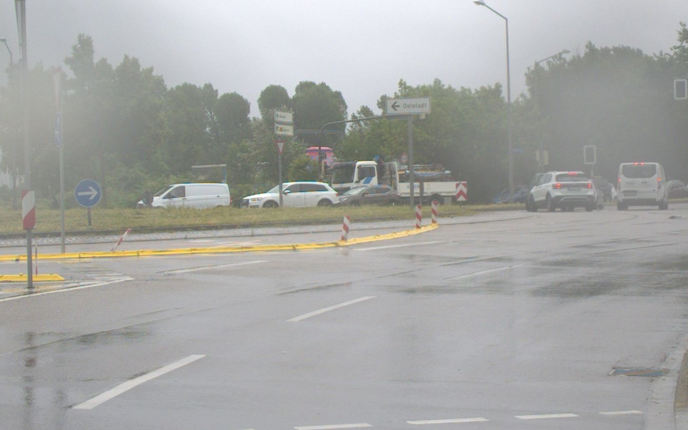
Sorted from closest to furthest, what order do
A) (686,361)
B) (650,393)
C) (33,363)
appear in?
(650,393) < (686,361) < (33,363)

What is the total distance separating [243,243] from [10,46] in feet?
36.3

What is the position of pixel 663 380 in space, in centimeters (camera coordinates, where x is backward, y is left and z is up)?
(-1216, -235, -121)

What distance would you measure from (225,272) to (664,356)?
11.1m

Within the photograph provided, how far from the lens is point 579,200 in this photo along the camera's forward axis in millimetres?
63056

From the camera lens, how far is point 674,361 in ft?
43.3

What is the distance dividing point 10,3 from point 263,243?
11.3 meters

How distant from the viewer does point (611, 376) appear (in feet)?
40.8

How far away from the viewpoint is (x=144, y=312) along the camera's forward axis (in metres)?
17.1

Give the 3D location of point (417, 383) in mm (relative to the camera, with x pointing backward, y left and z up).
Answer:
(-45790, -2047, -4655)

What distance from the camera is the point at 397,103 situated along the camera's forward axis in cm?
4548

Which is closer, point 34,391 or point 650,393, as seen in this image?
point 650,393

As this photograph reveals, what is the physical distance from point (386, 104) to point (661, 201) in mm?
27192

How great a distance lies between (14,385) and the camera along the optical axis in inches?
812

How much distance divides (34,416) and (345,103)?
85.2 feet

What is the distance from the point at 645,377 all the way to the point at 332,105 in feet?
110

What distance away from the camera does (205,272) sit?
76.3 ft

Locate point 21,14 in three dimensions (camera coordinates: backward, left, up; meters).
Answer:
(-20.81, 4.10, 2.53)

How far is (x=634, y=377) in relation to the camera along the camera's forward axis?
490 inches

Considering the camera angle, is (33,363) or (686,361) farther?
(33,363)

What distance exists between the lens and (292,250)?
28982 mm

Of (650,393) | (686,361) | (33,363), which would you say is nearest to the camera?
(650,393)
